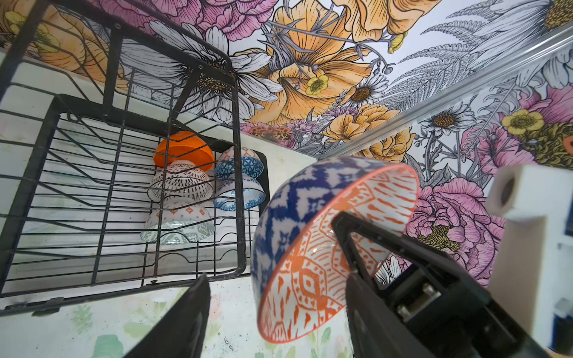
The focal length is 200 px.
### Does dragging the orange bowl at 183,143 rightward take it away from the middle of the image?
no

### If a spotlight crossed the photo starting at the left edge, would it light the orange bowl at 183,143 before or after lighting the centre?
before

